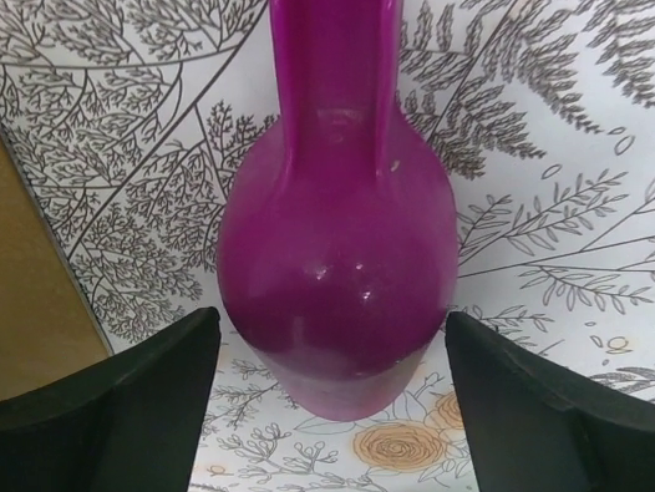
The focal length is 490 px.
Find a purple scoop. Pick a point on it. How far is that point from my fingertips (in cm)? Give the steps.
Where the fingertips would meet: pixel (331, 320), depth: about 14.9 cm
Purple scoop: pixel (336, 268), depth: about 10.6 cm
Ahead = object depth - fingertip depth = 10.6 - 14.9 = -4.3 cm
Right of the fingertips: about 0.1 cm
Down from the fingertips: about -1.6 cm
Total distance = sqrt(ahead^2 + right^2 + down^2) = sqrt((-4.3)^2 + 0.1^2 + (-1.6)^2) = 4.6 cm
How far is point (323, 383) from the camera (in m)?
0.125
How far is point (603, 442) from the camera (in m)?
0.063
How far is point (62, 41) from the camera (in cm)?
10.9
